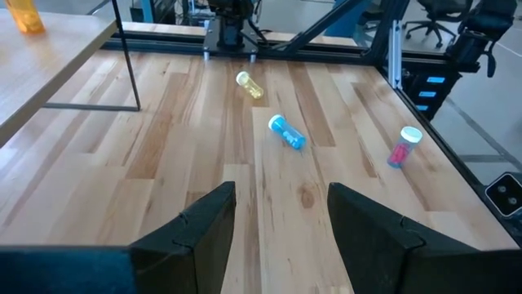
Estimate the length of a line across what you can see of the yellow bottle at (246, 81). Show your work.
Actual size ≈ 6.3 cm
Edges: (238, 73), (260, 95)
Size in pixels = √((260 − 238)² + (95 − 73)²) = 31 px
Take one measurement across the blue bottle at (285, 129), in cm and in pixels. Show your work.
Actual size ≈ 6.7 cm
Edges: (272, 118), (303, 146)
Size in pixels = √((303 − 272)² + (146 − 118)²) = 42 px
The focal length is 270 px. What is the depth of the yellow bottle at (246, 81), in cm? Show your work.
Depth = focal length × actual size ÷ size in pixels = 270 × 6.3 ÷ 31 = 54.9 cm
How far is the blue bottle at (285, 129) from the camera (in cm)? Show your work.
Depth = focal length × actual size ÷ size in pixels = 270 × 6.7 ÷ 42 = 43.1 cm
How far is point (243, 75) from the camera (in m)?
0.52
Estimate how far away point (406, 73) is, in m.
0.68
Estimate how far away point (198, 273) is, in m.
0.06
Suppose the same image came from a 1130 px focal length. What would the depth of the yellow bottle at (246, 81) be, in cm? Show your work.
Depth = focal length × actual size ÷ size in pixels = 1130 × 6.3 ÷ 31 = 229.6 cm
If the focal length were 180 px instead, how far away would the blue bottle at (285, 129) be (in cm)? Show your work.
Depth = focal length × actual size ÷ size in pixels = 180 × 6.7 ÷ 42 = 28.7 cm
